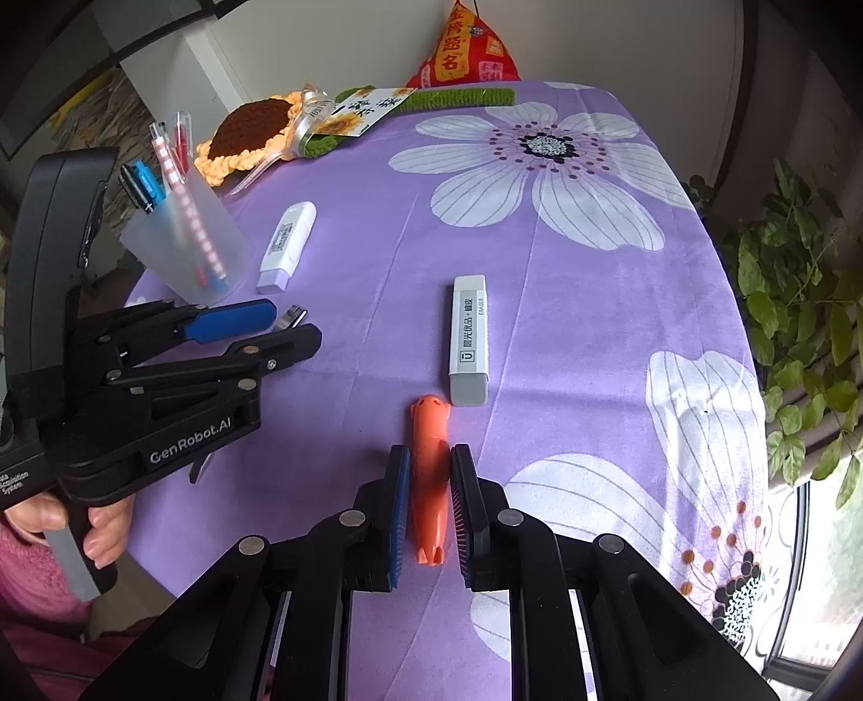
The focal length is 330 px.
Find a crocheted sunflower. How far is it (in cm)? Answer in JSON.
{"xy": [256, 130], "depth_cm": 27.5}
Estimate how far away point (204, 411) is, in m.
0.09
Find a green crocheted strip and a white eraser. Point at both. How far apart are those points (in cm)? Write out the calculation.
Green crocheted strip: at (424, 101), depth: about 27.6 cm
White eraser: at (468, 337), depth: about 14.1 cm
Difference in the image plane: about 27.9 cm
Depth difference = 27.6 - 14.1 = 13.5 cm
Distance = sqrt(difference in the image plane^2 + depth difference^2) = sqrt(27.9^2 + 13.5^2) = 31.0 cm
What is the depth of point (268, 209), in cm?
26.0
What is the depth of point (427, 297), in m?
0.17
